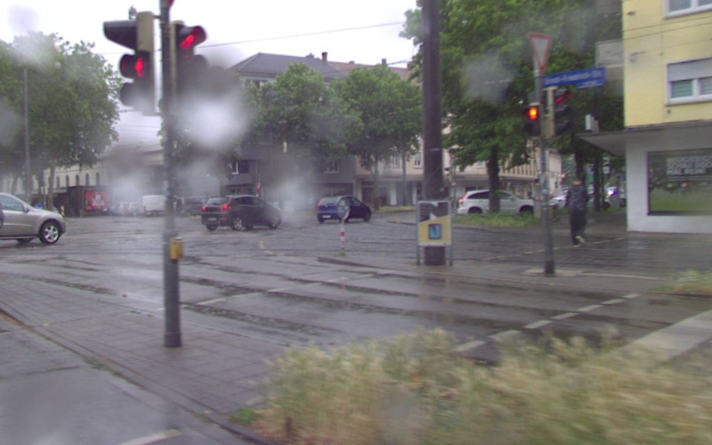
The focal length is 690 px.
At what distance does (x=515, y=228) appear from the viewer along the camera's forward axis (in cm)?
3059

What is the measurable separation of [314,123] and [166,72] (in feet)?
198

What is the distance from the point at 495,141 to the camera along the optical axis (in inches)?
1346

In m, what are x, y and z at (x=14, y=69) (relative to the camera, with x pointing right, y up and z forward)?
(-32.06, 14.06, 60.40)

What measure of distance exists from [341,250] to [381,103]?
56.2 metres

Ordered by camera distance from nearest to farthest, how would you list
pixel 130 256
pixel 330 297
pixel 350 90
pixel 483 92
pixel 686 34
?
1. pixel 330 297
2. pixel 130 256
3. pixel 686 34
4. pixel 483 92
5. pixel 350 90

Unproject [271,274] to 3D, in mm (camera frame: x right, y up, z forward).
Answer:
(-1611, -955, 13015)

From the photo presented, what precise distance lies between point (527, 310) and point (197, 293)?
189 inches

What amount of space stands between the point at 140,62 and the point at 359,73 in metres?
68.7

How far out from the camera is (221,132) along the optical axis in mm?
62664

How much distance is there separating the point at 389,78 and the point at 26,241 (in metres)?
57.9

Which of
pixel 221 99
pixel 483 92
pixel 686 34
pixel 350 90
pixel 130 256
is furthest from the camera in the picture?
pixel 350 90

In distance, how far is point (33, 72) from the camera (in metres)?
64.6

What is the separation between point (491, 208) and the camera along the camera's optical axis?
123 ft

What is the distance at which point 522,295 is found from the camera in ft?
33.7

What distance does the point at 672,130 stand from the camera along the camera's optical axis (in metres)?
22.9

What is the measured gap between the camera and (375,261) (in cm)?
1486

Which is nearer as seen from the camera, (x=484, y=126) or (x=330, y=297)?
(x=330, y=297)

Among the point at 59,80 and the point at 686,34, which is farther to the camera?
the point at 59,80

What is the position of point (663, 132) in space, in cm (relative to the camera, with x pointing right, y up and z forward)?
(865, 254, 2143)

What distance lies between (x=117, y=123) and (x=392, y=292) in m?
66.5

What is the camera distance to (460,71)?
3260 centimetres

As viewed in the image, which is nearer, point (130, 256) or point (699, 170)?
point (130, 256)
